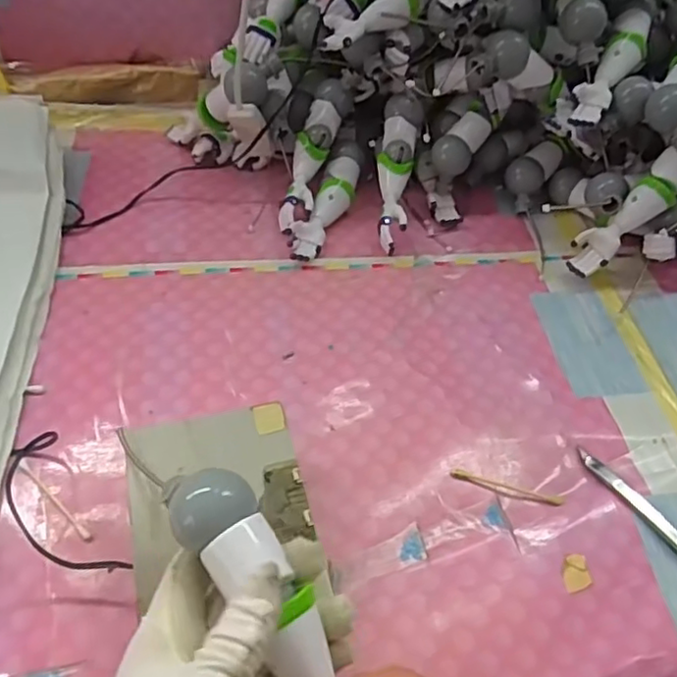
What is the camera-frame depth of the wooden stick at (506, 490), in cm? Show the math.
Edges: (449, 473), (562, 504)
Real span across the view ≈ 7.6 cm
Span in the image = √((562 − 449)² + (504 − 473)²) = 117 px
Focal length ≈ 640 px
Depth = focal length × real span / span in the image = 640 × 7.6 / 117 = 41.6 cm
